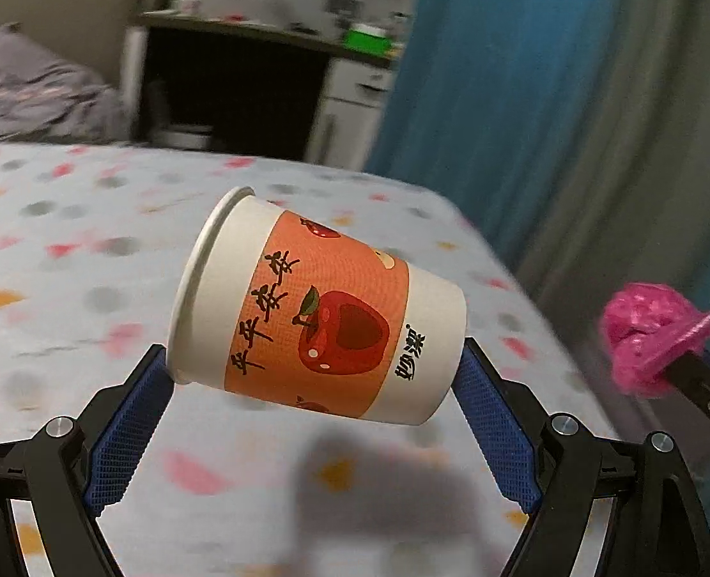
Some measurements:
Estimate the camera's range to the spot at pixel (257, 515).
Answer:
~18 centimeters.
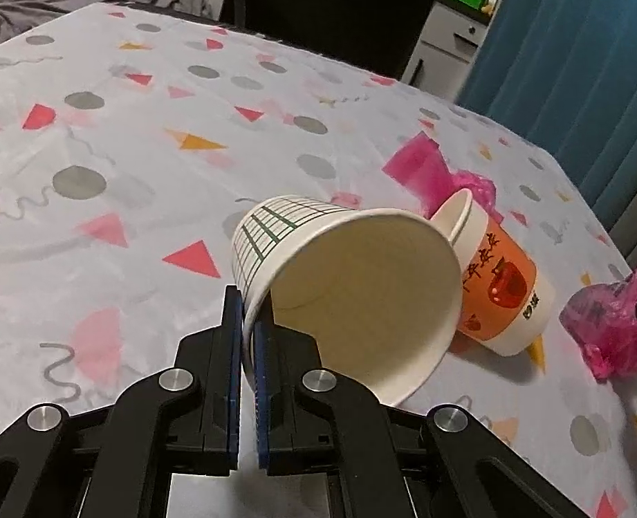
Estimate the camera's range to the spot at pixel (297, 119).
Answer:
~37 centimeters.
